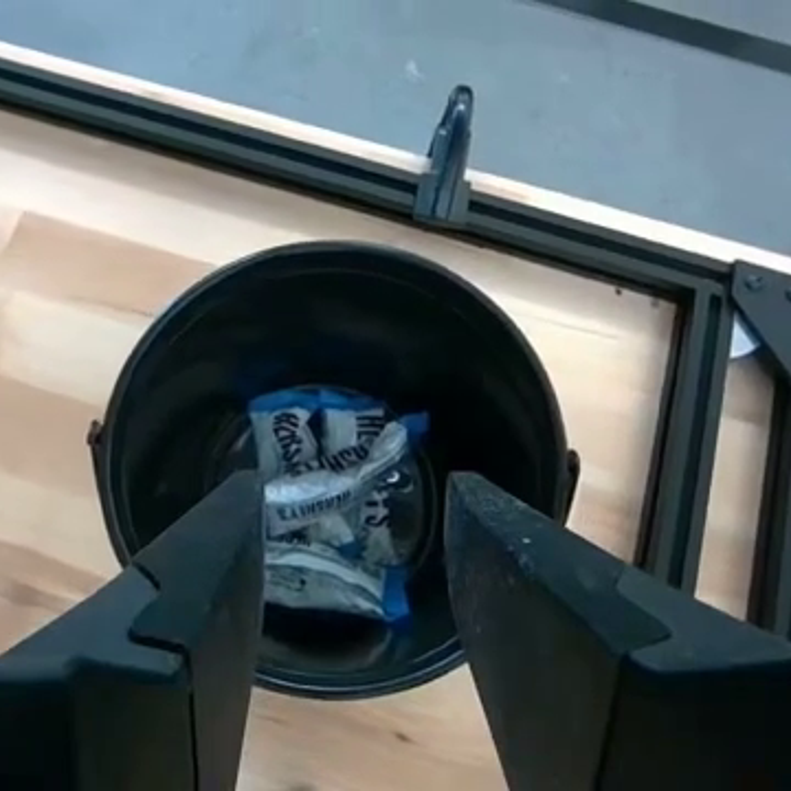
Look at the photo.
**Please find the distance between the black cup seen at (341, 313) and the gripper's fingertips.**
180 mm

